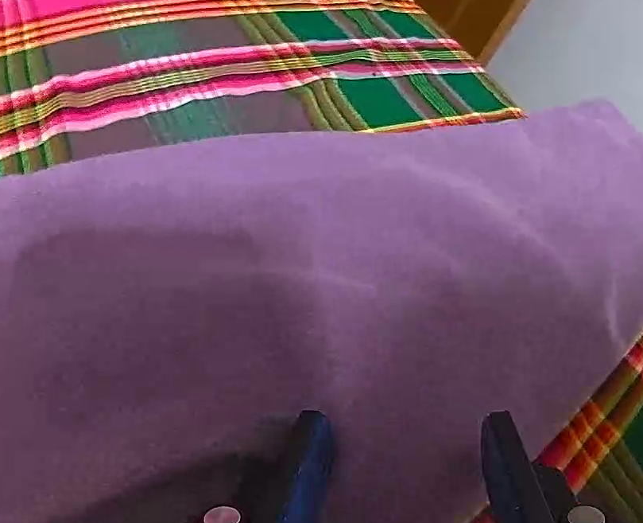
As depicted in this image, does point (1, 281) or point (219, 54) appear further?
point (219, 54)

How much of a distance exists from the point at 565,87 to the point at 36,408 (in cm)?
127.1

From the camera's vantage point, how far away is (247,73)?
0.734 ft

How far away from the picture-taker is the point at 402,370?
0.137 meters

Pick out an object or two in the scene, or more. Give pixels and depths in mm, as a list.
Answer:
- lilac cloth (191, 293): 128 mm

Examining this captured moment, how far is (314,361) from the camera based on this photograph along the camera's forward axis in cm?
13.0

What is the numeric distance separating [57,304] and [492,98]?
0.893 ft

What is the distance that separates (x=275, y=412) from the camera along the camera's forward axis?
0.397 feet

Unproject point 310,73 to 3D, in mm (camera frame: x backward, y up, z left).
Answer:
(-239, 95, 8)

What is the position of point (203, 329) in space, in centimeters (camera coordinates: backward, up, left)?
(-12.5, -1.7, 3.1)

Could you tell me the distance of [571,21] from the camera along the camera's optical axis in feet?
3.220

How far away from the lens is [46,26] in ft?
0.684

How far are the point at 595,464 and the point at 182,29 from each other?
10.98 inches

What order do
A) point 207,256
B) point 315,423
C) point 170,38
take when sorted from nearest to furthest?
point 315,423
point 207,256
point 170,38

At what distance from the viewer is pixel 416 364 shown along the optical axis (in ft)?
0.459

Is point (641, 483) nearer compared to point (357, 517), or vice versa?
point (357, 517)

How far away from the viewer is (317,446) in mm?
104

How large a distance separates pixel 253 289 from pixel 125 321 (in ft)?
0.119
